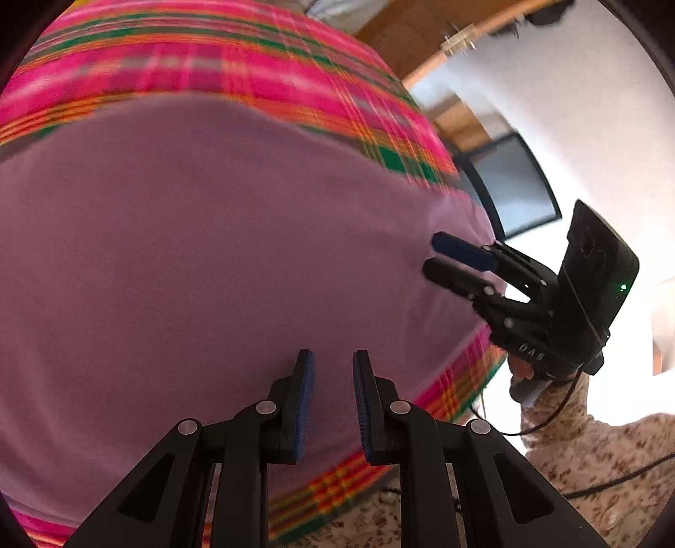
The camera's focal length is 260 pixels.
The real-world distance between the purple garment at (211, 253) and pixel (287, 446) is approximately 10.2 centimetres.
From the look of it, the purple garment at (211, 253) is 12.5 centimetres from the camera.
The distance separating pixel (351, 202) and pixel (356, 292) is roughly 7.2 centimetres.
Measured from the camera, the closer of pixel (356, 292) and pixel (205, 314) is pixel (205, 314).
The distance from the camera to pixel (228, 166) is 14.1 centimetres.
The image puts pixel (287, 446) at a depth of 6.6 centimetres.
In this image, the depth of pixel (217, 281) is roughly 12.4 centimetres.
